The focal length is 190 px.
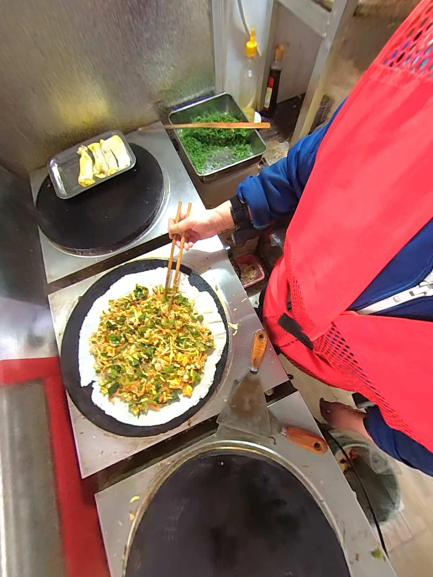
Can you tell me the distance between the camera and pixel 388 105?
0.163m

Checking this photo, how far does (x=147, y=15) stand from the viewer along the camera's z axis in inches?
18.38

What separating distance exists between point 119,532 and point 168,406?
10.28 inches

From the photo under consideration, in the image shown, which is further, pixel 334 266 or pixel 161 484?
pixel 161 484

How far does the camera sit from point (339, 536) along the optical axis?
358 mm

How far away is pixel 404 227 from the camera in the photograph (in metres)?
0.151

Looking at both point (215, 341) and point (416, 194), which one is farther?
point (215, 341)

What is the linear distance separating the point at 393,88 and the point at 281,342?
1.284 ft

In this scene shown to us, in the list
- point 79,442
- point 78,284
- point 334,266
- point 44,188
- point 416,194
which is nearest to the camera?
point 416,194

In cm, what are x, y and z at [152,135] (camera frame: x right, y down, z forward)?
(-21.5, -51.5, 64.6)

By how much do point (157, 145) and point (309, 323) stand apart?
0.714 m

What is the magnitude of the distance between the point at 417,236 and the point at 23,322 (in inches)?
33.99

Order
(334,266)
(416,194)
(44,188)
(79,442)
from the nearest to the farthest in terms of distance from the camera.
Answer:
(416,194), (334,266), (79,442), (44,188)

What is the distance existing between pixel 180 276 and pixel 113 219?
262 millimetres

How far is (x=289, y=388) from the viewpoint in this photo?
45.0 centimetres

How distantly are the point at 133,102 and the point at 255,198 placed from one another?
0.570 m

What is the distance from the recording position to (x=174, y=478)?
0.383 metres

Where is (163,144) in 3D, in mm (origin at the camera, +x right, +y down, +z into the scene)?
(-177, -483, 643)

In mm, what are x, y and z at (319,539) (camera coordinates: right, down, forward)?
(189, 459, 352)

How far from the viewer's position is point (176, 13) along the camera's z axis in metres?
0.476

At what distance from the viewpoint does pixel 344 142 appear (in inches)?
8.05

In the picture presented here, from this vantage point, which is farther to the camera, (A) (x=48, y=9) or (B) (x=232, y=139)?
(B) (x=232, y=139)

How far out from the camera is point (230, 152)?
0.658 metres
